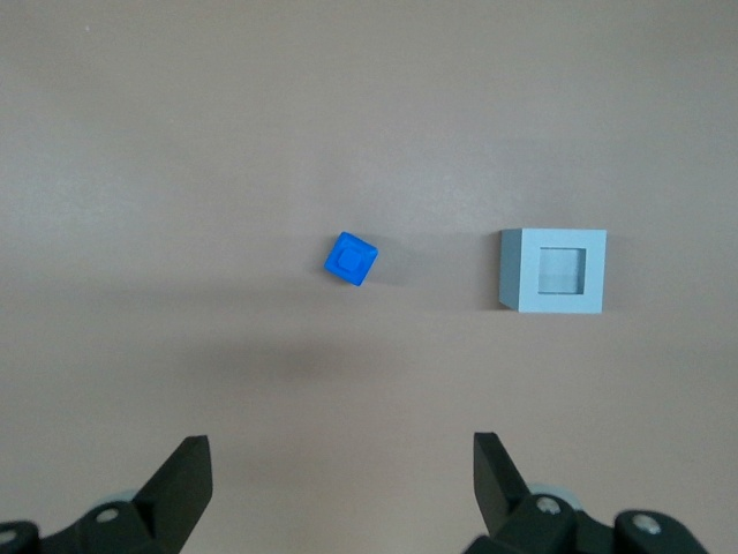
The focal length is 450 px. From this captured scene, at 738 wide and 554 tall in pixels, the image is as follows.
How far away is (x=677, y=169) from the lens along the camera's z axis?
54.2 cm

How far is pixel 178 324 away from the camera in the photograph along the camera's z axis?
0.561m

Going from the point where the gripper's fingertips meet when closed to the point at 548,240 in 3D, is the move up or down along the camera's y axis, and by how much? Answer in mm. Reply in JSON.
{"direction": "up", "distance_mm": 93}

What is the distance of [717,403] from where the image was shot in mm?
568

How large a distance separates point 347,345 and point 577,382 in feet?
0.976

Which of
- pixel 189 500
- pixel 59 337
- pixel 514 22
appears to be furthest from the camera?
pixel 59 337

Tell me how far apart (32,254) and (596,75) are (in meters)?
0.731

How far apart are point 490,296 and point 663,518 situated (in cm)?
47.9

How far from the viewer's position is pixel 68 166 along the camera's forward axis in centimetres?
54.3

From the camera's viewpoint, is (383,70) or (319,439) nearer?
(383,70)

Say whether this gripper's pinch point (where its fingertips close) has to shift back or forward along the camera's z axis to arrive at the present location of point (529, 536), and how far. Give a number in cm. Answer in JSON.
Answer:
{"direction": "back", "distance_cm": 6.9}

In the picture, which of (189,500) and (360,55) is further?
(360,55)

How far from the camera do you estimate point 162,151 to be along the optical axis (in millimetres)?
542

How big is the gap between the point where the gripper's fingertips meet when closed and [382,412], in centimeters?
43.3

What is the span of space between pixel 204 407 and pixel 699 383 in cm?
63.7

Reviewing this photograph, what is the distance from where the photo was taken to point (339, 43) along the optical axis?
530mm

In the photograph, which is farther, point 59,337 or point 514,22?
point 59,337

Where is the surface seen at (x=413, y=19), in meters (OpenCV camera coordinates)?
(0.047, -0.309, 0.528)

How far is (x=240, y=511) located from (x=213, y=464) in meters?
0.073

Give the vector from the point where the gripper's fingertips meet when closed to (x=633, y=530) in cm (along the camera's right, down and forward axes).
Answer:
(6.0, -0.4, -6.9)

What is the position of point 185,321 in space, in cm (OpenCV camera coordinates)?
(-23.9, 5.5, 56.0)

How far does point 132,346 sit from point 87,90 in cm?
32.0

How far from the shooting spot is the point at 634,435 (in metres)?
0.572

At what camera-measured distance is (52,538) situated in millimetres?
97

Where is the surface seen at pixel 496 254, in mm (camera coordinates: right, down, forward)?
(152, -29, 552)

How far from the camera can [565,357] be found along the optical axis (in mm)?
563

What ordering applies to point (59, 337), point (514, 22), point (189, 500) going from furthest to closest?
point (59, 337), point (514, 22), point (189, 500)
